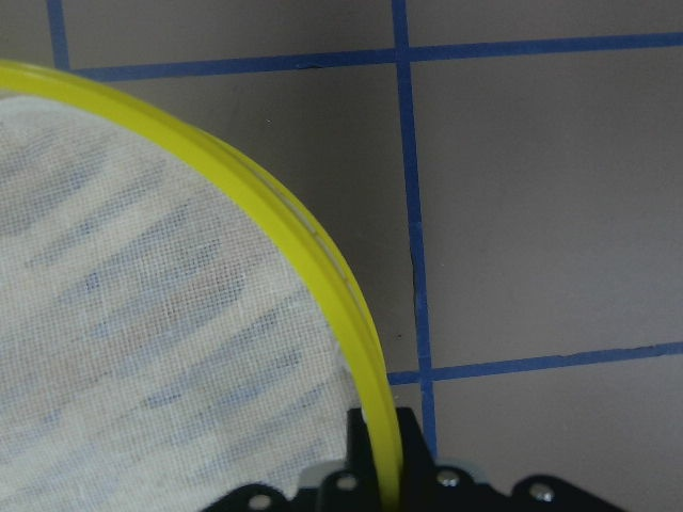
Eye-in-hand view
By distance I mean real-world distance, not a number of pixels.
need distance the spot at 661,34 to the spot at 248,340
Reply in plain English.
The 3D distance between the spot at 661,34 and the spot at 248,340 comes to 15.2 in.
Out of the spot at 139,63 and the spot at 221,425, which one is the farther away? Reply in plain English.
Between the spot at 139,63 and the spot at 221,425, the greater distance from the camera belongs to the spot at 139,63.
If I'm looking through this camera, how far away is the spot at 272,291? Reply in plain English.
Along the camera's viewing axis, the spot at 272,291 is 5.8 in out.
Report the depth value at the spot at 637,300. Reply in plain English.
The distance from the camera to the spot at 637,300 comes out to 15.2 in.
